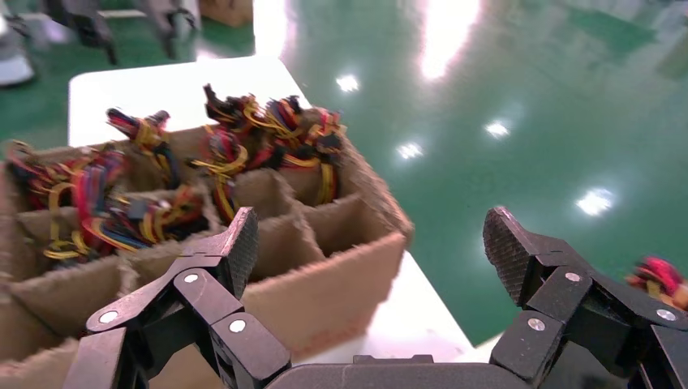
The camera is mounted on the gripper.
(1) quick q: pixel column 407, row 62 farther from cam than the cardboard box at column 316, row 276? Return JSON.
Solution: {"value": true}
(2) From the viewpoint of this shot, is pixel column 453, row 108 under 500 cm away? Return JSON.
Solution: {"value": true}
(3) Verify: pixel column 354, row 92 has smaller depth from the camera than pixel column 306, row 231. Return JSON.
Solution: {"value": false}
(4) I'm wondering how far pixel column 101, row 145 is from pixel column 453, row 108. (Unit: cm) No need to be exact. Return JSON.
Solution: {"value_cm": 219}
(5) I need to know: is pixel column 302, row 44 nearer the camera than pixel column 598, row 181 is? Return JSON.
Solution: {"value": false}
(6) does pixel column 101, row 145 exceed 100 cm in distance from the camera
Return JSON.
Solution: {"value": false}
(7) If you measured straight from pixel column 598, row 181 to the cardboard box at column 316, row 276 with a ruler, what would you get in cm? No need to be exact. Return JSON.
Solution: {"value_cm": 218}
